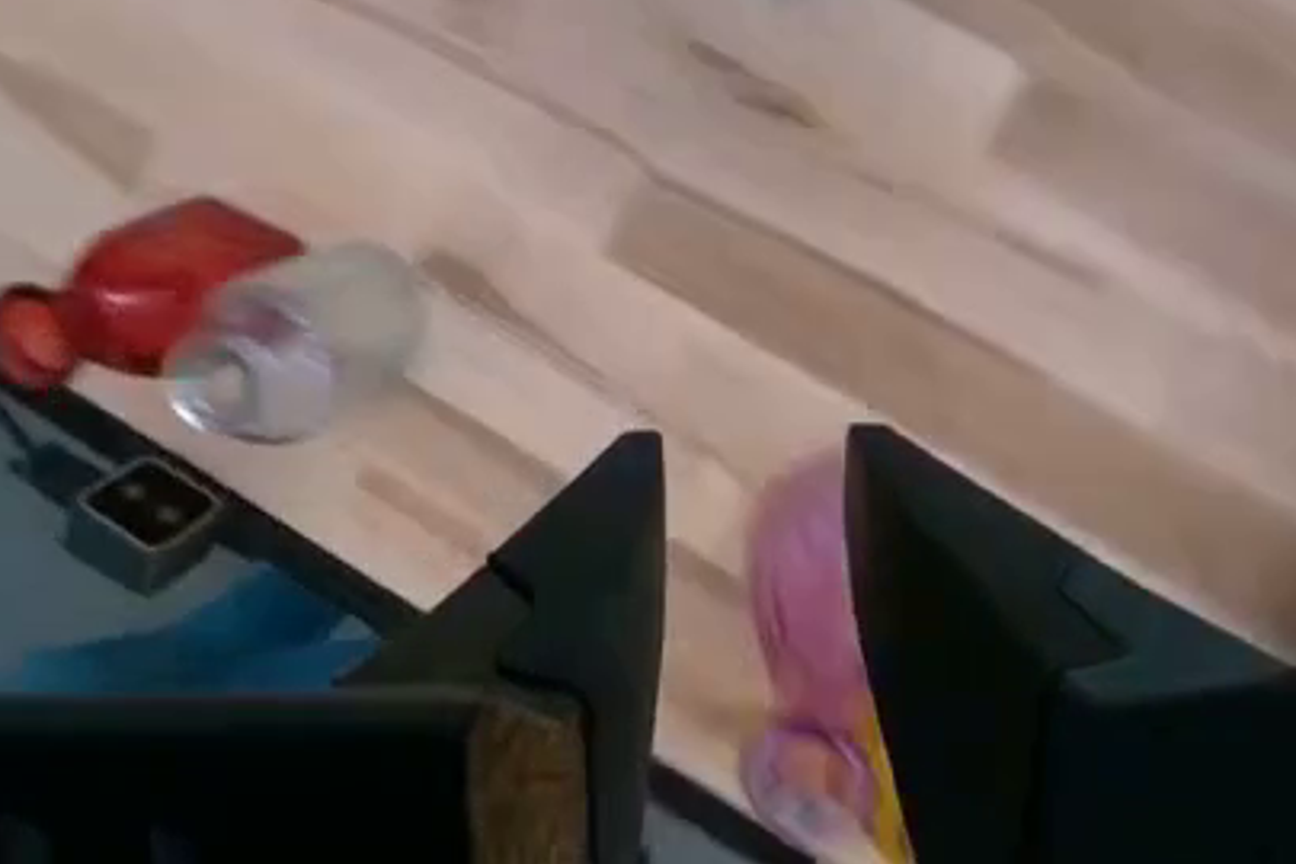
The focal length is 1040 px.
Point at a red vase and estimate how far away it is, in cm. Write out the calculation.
Pixel: (120, 312)
Endpoints: (0, 377), (270, 224)
Apparent size = sqrt((270 - 0)**2 + (377 - 224)**2) = 310 px
Physical size ~ 11.6 cm
Depth = focal length * physical size / apparent size = 1040 * 11.6 / 310 = 38.9 cm
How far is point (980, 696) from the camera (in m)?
0.070
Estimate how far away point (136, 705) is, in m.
0.035
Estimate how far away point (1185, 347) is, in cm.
35.3
